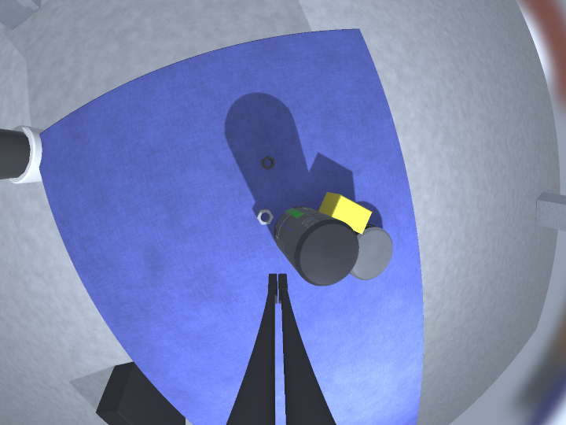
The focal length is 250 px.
Robot self-check: advance 100 millimetres in gripper direction; still short of the nut located at (272,163)?
Answer: Yes
Tell me the sideways distance I'd have to cover to line up with the can located at (373,253). (Unit: mm)
Answer: Maybe 143 millimetres to the right.
In the picture from the camera on the wrist, what's the up/down difference between the nut located at (272,163) and the gripper's direction line (mm)?
Answer: Offset is 69 millimetres up.
What move in the plane at right angles to the fingers makes the tool tip face the block head-on (mm)?
Answer: 89 millimetres to the right and 9 millimetres up in the end effector's frame.
How far above or below the gripper's pointing line is the spot at pixel (289,109) in the wrist camera image (mm)?
Answer: Just 143 millimetres up.
How close are the fingertips to the nut located at (268,219), distance-wise (mm)?
Answer: approx 167 millimetres
Estimate how much forward motion is left before the fingertips draw level with the can located at (317,245). (Unit: mm)
Answer: 72 millimetres forward.
What move in the plane at right angles to the fingers makes the tool tip face the spot at pixel (253,83) head-on (mm)?
Answer: 32 millimetres to the left and 180 millimetres up in the end effector's frame.
